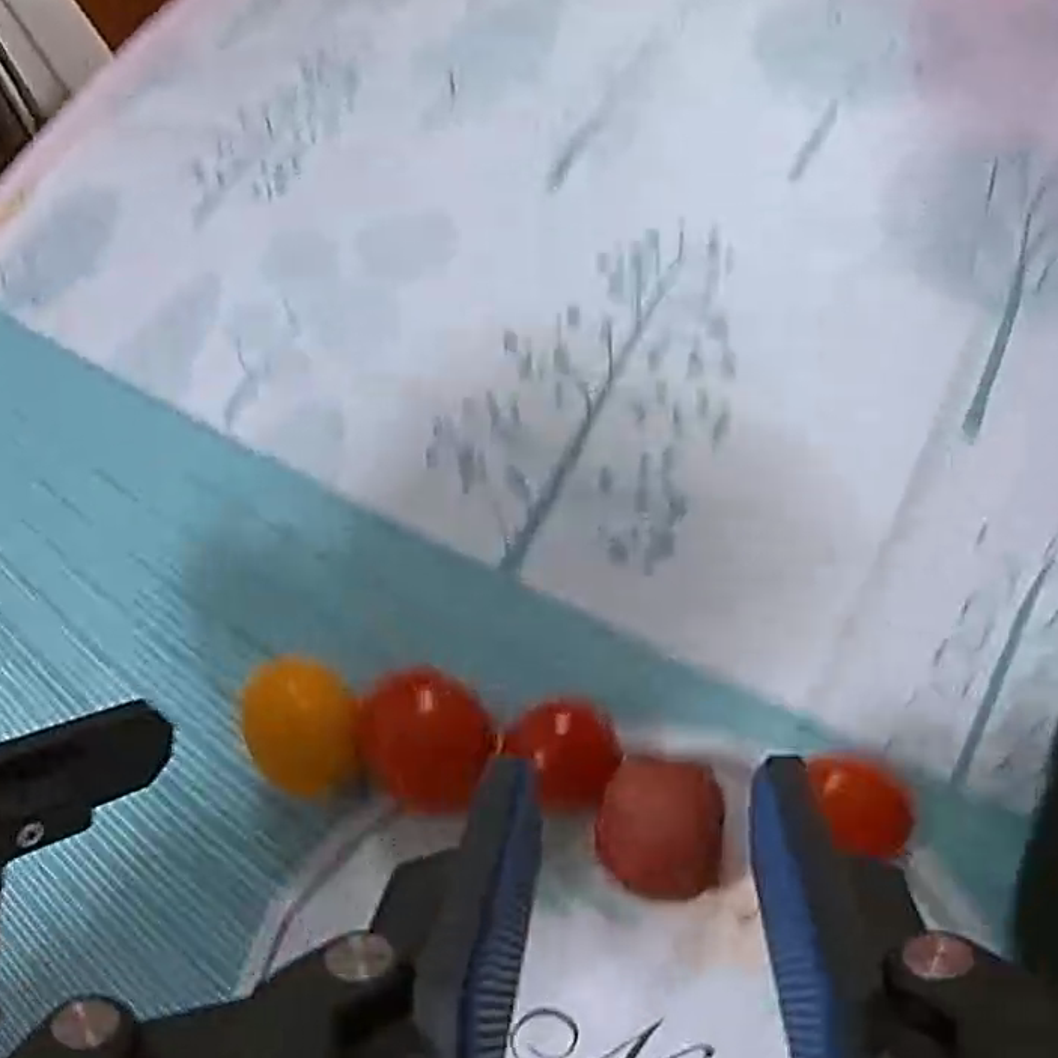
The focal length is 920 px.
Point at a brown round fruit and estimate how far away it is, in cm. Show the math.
Position in the image: (659, 820)
Opposite edges: (597, 821), (723, 837)
Size in pixels = √((723 − 597)² + (837 − 821)²) = 127 px
Real size ≈ 2.6 cm
Depth = focal length × real size / size in pixels = 920 × 2.6 / 127 = 18.8 cm
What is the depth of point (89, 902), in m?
0.222
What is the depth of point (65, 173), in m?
0.397
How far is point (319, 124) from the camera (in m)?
0.348
